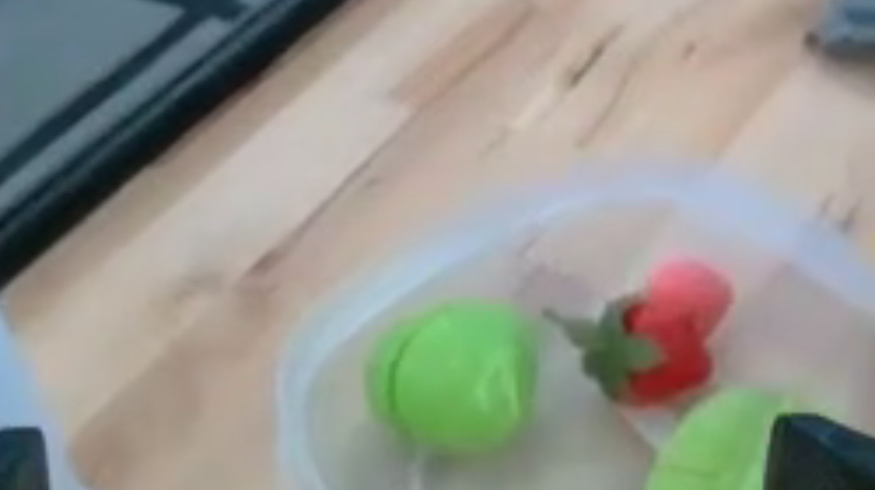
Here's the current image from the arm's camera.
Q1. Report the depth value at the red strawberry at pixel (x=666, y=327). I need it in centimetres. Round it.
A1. 35 centimetres from the camera.

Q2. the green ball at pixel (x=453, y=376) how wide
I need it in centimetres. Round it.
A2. Maybe 5 centimetres.

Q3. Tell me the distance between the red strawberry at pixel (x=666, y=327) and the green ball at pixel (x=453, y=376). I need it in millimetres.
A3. Straight line: 70 millimetres.

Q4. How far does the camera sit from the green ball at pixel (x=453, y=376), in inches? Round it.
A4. Depth: 13 inches.

